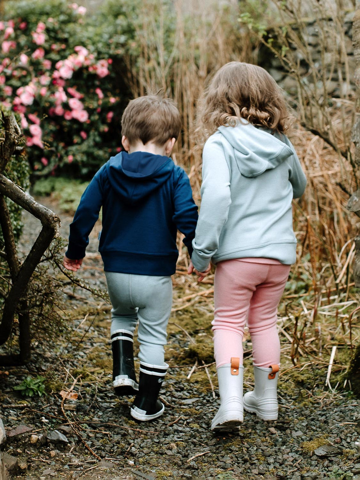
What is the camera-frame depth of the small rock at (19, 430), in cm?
299.6
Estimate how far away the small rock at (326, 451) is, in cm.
300.2
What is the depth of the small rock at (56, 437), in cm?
301.9
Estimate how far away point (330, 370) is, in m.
3.462
